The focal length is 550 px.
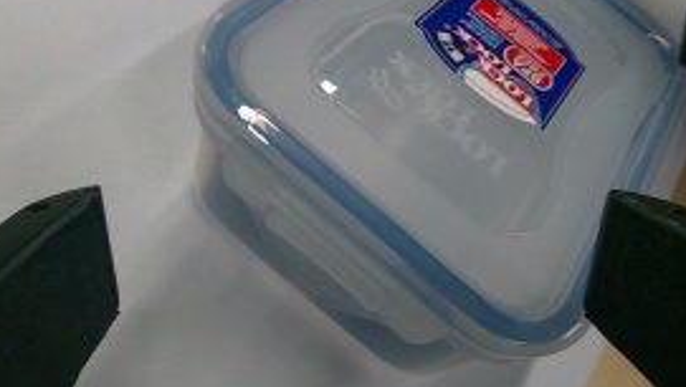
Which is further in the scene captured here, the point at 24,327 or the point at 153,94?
the point at 153,94

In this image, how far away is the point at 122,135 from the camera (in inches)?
5.67

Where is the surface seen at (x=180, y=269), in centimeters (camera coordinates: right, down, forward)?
(-4.0, 1.9, 13.1)

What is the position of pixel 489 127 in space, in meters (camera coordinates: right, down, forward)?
(0.030, -0.013, 0.116)

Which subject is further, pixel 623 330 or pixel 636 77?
pixel 636 77

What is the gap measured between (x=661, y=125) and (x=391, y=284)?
0.089 meters

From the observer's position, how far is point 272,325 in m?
0.133

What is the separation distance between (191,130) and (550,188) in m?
0.094

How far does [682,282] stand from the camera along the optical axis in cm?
7.8

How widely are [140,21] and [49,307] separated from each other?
115mm

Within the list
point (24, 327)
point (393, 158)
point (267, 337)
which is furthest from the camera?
point (267, 337)

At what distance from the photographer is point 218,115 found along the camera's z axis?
0.100 metres

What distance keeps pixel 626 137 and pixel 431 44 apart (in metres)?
0.053

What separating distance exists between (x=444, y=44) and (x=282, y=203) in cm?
5.3

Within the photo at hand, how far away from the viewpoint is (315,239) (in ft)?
0.335

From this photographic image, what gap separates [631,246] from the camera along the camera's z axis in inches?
3.41

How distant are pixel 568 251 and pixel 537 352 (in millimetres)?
22

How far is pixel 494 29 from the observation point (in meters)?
0.133

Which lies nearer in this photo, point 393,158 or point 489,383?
point 393,158

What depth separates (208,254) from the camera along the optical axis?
136 mm

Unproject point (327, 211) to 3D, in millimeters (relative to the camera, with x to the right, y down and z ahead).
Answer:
(-3, 3, 98)

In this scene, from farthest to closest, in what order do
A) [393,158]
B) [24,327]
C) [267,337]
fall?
[267,337] → [393,158] → [24,327]

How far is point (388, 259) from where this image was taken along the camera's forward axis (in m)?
0.097
